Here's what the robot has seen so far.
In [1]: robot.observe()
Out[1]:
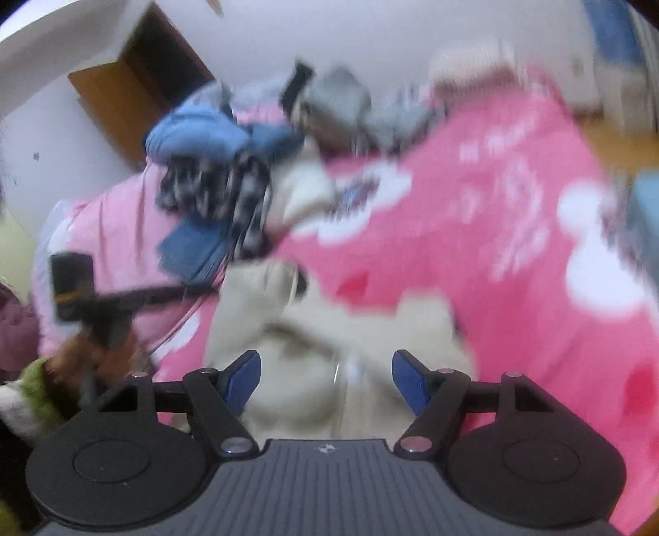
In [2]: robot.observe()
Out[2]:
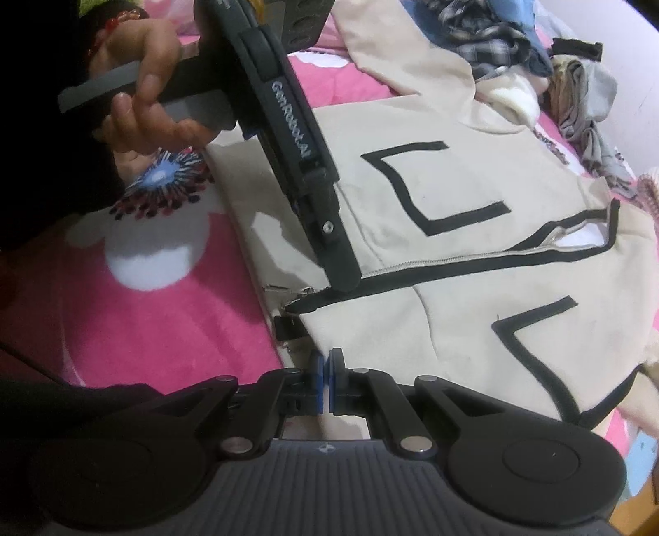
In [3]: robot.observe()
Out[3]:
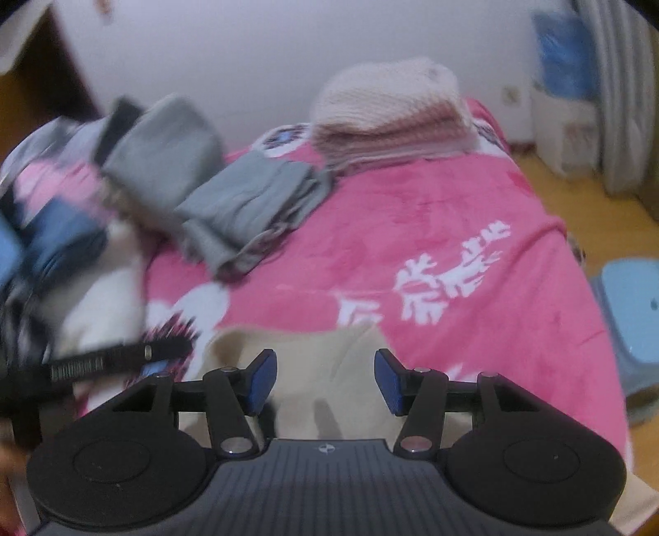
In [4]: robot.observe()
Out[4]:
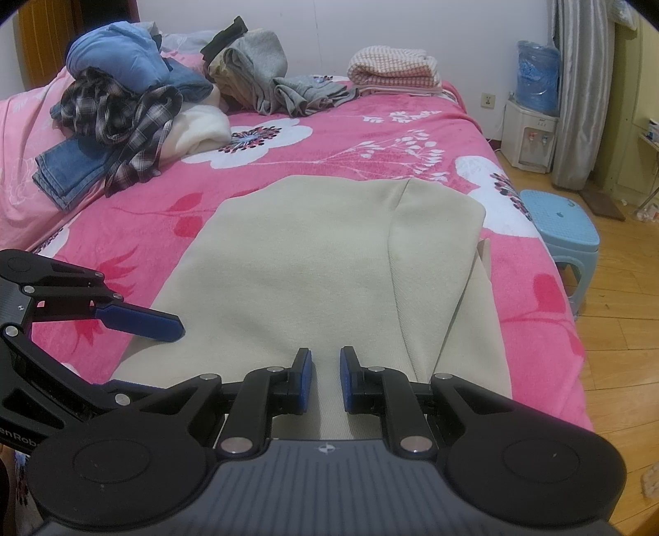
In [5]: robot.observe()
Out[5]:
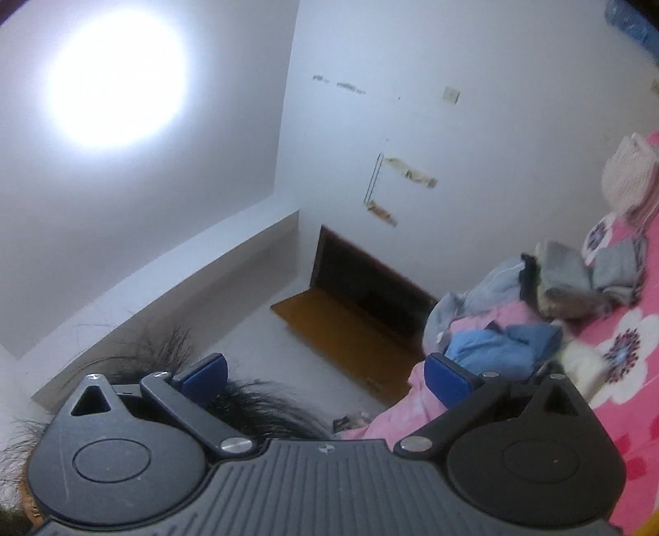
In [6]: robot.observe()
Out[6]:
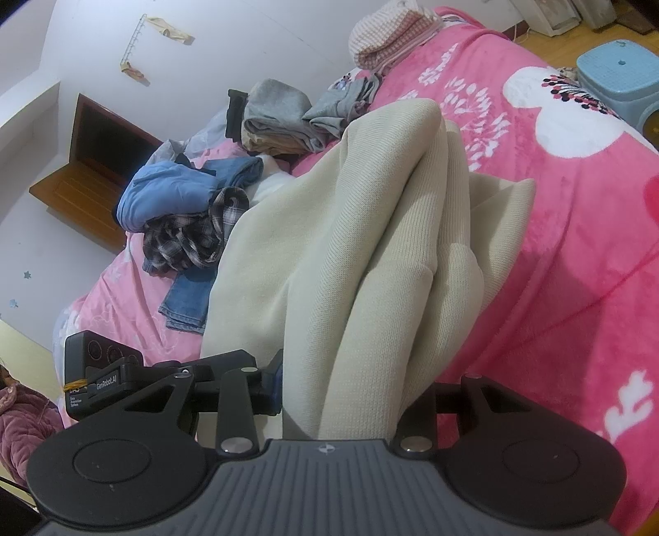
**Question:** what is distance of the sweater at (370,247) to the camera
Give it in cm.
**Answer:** 7.5

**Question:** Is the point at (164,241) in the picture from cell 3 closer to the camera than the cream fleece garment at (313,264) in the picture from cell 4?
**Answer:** No

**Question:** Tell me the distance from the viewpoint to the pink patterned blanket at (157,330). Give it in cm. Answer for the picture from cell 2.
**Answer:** 18.3

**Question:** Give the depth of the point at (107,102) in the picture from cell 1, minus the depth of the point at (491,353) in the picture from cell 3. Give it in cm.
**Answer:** 149.2

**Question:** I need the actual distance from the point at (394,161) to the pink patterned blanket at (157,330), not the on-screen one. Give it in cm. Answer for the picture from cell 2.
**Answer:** 26.5

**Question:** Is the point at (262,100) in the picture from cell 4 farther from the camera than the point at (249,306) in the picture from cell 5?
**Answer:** No

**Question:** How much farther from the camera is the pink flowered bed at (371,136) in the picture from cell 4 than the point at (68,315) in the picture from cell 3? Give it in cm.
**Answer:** 14.7

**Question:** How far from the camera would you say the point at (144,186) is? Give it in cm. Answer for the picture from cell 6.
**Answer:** 55.7

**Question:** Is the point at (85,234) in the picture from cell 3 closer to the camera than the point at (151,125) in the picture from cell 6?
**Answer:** Yes

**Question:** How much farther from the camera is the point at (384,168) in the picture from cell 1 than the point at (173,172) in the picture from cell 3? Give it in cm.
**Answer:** 18.6

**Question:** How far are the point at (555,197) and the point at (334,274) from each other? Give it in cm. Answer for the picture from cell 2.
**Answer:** 37.9

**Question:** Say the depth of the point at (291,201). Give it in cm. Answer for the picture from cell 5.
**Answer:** 282.3

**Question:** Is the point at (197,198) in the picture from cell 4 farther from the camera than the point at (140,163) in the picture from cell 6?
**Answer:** No

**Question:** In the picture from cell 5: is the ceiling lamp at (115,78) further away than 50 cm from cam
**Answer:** Yes

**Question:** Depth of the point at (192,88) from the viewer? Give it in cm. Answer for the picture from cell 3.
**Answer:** 127.5

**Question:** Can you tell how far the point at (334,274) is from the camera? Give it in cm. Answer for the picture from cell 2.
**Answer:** 18.2

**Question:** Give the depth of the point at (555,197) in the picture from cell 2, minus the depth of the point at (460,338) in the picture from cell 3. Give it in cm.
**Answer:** 13.4

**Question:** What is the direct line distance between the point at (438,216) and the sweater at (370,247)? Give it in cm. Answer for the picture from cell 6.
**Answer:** 2.0

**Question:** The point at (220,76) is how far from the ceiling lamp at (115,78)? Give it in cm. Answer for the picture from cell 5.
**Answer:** 74.1

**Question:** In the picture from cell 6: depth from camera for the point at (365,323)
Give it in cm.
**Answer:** 7.1

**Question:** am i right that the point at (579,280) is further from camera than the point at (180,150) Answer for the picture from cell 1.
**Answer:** No

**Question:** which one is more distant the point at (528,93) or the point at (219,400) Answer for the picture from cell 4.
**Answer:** point at (528,93)

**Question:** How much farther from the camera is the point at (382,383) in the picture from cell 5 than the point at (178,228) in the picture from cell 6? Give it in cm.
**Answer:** 196.2

